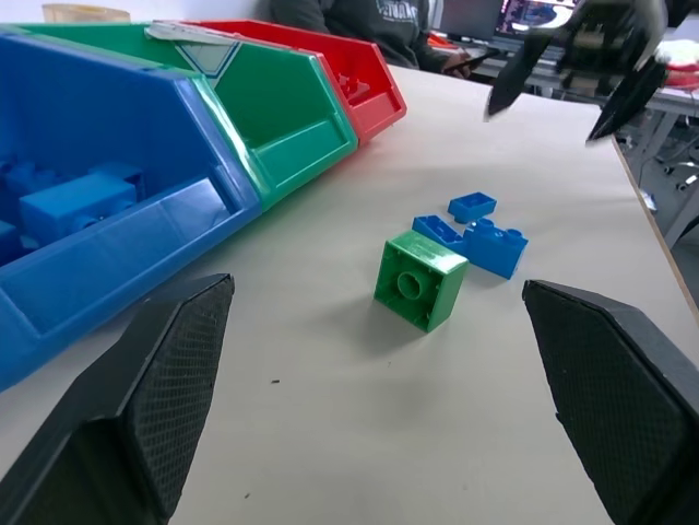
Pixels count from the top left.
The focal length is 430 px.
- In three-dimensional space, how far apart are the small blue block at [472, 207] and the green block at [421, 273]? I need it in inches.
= 4
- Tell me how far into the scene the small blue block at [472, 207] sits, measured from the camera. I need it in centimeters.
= 26
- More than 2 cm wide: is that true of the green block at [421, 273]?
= Yes
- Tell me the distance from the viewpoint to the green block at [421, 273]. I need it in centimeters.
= 17
